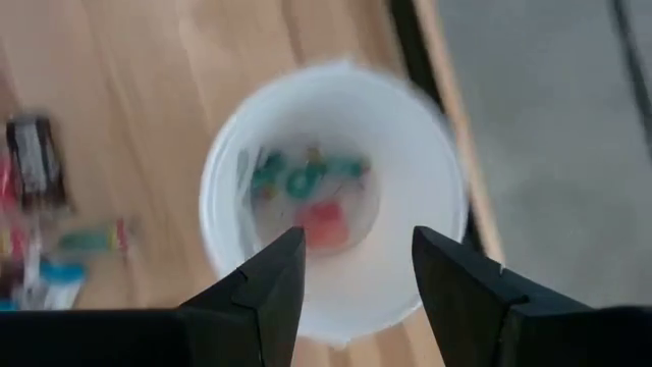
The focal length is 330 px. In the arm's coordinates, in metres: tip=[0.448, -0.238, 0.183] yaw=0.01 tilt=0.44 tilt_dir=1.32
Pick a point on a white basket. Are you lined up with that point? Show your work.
White basket: pixel (331, 199)
Spot straight below the gripper: (319, 219)
Offset right in the picture ≈ 0.011 m
Offset up in the picture ≈ 0.017 m
Picture right, in the arm's axes = (cos(yaw), sin(yaw)) = (cos(0.01), sin(0.01)) = (1.000, 0.010)
Picture up, in the arm's axes = (-sin(yaw), cos(yaw)) = (-0.010, 1.000)
Move = offset right × picture right + offset up × picture up = 0.011 × (1.000, 0.010) + 0.017 × (-0.010, 1.000) = (0.011, 0.017) m
Target = tip + move = (0.448, -0.238) + (0.011, 0.017) = (0.459, -0.221) m
Distance to move = √(0.011² + 0.017²) = 0.02025 m
Lined up (within 0.02 m)? 0.02025 ≥ 0.02, so no
